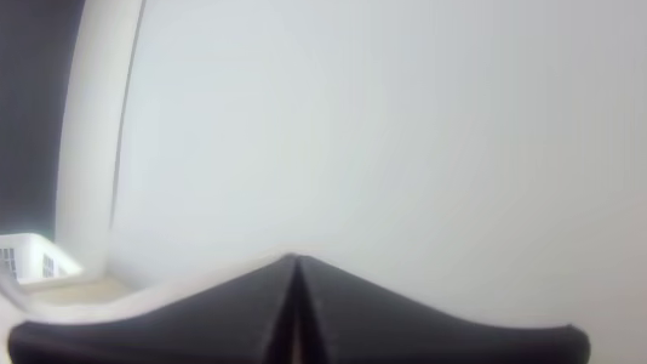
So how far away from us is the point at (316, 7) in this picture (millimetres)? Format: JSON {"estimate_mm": 900}
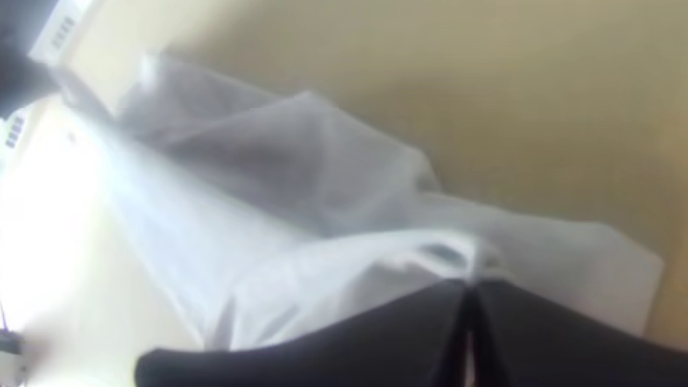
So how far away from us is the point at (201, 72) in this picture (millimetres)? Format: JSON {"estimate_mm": 453}
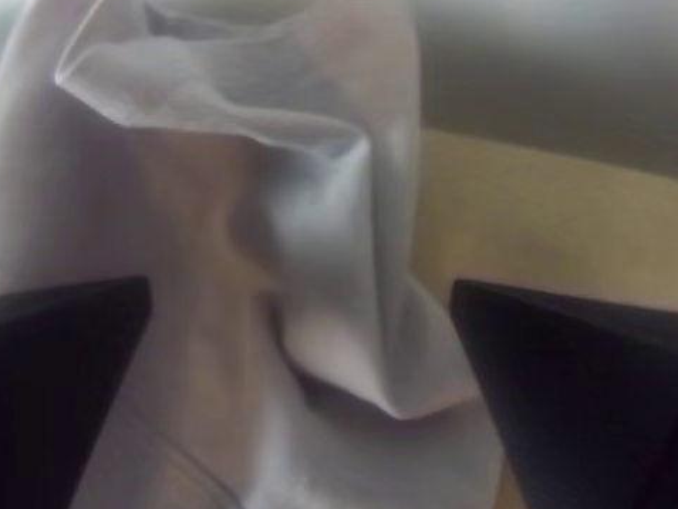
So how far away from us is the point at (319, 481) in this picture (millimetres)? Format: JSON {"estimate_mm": 122}
